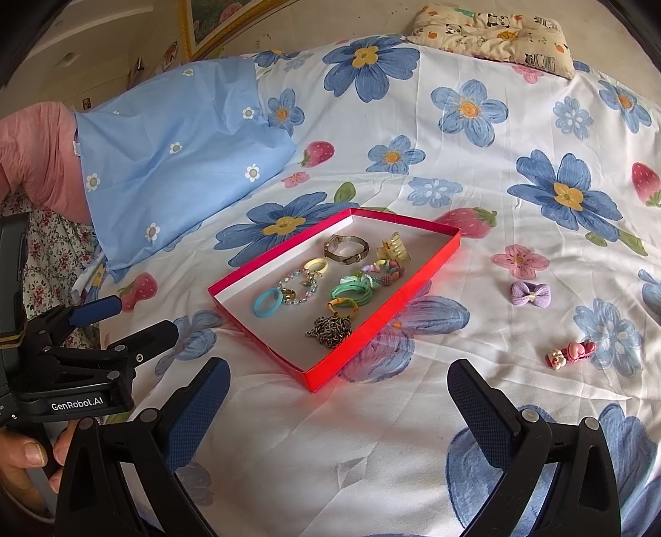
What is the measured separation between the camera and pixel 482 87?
16.63 inches

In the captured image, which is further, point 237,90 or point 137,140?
point 237,90

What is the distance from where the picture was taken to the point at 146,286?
41.0 centimetres

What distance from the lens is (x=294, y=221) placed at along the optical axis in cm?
51.4

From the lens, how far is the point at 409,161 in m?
0.569

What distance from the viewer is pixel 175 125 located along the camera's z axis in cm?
64.6

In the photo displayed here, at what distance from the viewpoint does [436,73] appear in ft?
1.500

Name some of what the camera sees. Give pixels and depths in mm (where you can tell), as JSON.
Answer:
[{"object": "purple bow", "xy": [530, 293], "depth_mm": 216}, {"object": "patterned cushion", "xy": [488, 28]}, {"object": "pink hair clip", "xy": [571, 353]}, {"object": "metal chain", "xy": [330, 326]}, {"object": "red box", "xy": [386, 315], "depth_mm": 235}, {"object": "blue hair tie", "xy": [268, 302]}]

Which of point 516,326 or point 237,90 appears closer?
point 516,326

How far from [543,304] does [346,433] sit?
23.5cm

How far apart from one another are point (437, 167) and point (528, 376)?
0.511m

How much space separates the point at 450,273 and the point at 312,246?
0.720 ft

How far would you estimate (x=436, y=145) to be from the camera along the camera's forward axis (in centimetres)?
54.2

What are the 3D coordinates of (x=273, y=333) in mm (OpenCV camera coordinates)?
(-61, 68, 266)

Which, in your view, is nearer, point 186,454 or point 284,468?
point 186,454

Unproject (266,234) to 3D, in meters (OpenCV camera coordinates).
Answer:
(-0.124, -0.067, 0.493)

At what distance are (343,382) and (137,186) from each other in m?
0.768

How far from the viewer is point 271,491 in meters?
0.115
